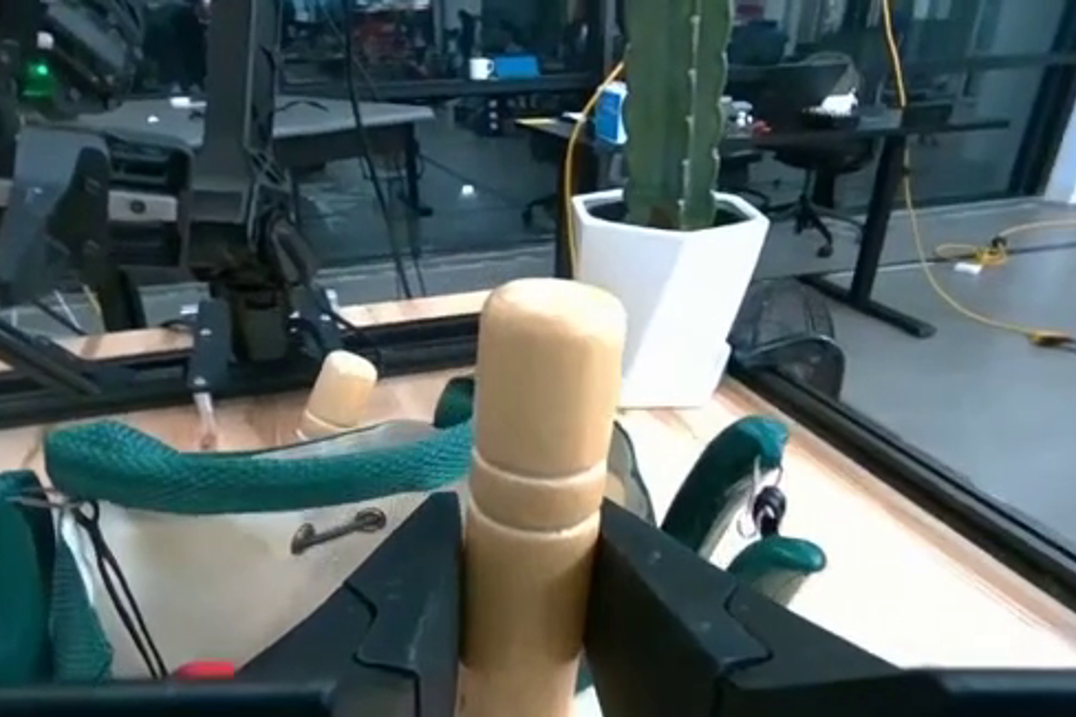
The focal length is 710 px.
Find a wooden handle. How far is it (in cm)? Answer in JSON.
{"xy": [550, 320], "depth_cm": 7.8}
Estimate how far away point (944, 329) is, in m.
2.794
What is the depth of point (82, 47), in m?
0.342
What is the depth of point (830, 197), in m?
3.776
